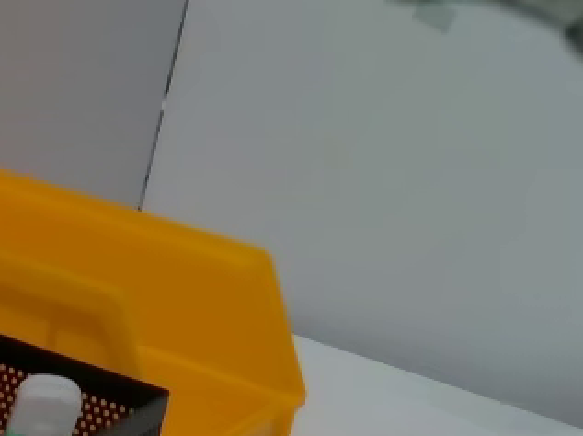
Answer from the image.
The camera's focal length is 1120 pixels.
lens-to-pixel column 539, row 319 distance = 828 mm.
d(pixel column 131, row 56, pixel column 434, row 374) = 330 mm.
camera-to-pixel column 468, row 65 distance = 837 mm.
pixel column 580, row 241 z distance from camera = 817 mm.
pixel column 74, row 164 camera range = 802 mm.
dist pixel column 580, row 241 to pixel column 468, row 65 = 157 mm.
